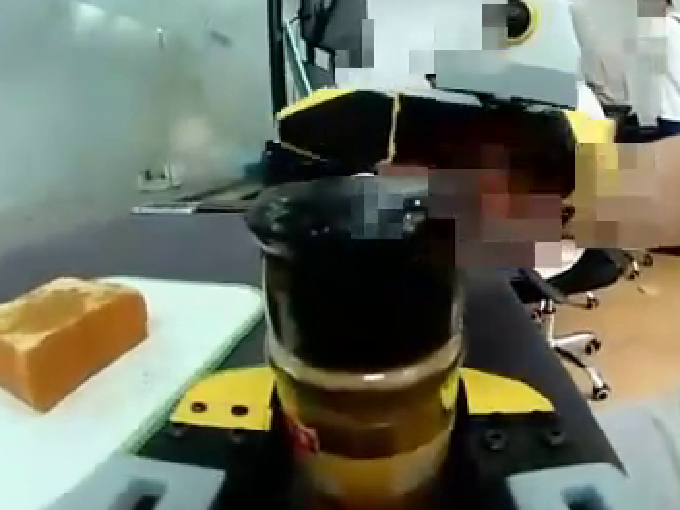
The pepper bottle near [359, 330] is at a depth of 0.07 metres.
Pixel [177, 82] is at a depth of 1.07 metres.
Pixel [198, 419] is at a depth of 0.08 metres.
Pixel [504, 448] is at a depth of 0.07 metres.
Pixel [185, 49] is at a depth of 1.09 metres.
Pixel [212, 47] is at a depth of 1.26 metres.
